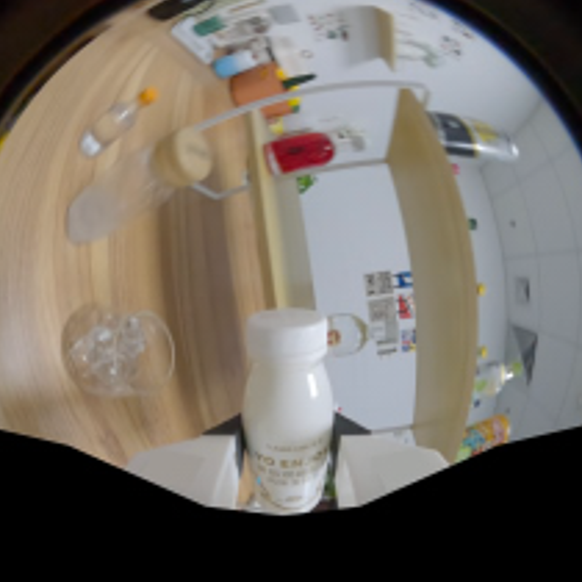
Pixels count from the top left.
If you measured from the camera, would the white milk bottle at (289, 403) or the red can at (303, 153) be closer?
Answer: the white milk bottle
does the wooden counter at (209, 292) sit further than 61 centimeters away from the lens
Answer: no
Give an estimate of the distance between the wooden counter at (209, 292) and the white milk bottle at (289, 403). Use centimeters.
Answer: 32.1 centimeters
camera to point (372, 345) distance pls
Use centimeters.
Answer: 195.6 centimeters
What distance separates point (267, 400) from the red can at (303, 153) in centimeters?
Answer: 20.9 centimeters
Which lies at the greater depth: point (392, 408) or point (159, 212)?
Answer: point (392, 408)
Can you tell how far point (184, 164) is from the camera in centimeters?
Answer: 11.3 centimeters
